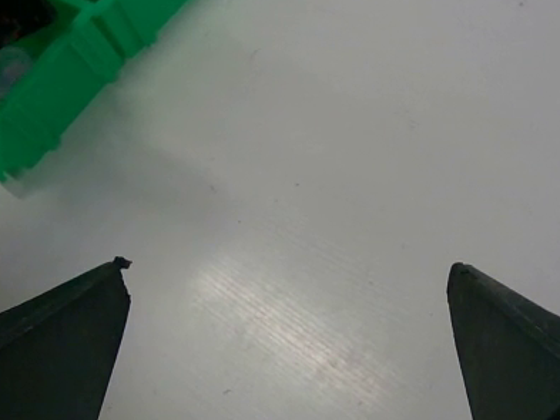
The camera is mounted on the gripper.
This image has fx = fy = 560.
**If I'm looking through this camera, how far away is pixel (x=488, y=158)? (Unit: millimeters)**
Somewhere near 457 millimeters.

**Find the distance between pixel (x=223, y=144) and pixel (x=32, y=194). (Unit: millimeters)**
The distance is about 193 millimeters.

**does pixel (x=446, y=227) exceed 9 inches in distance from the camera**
Yes

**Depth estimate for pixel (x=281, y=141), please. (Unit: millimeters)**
510 millimeters, roughly.

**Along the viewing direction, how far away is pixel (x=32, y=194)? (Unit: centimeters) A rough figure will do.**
Approximately 55 centimeters.

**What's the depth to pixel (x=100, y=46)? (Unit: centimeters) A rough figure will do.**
It's about 55 centimeters away.

